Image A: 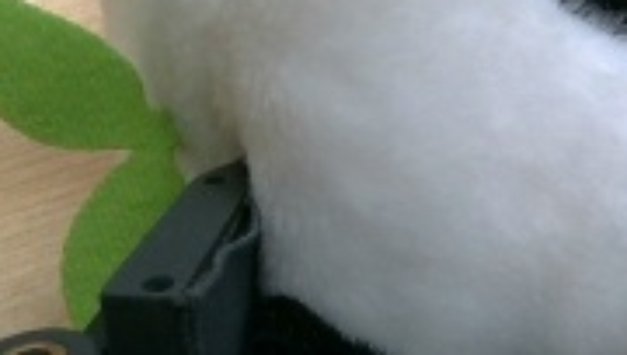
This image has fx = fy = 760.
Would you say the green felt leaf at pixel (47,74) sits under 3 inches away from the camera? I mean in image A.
No
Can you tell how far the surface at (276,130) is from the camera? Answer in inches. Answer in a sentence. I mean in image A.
The depth is 3.4 inches.
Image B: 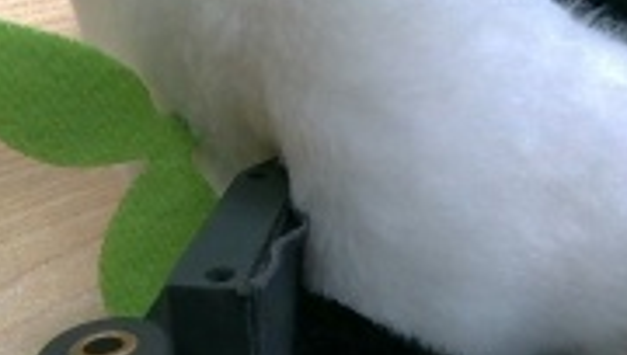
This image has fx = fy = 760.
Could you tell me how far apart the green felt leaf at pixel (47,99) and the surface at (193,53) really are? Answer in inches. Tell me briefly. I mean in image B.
Straight line: 1.2 inches.
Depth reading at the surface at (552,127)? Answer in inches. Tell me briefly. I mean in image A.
3.2 inches or so.
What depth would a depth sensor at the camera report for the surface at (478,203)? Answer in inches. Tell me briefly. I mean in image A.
Looks like 3.3 inches.
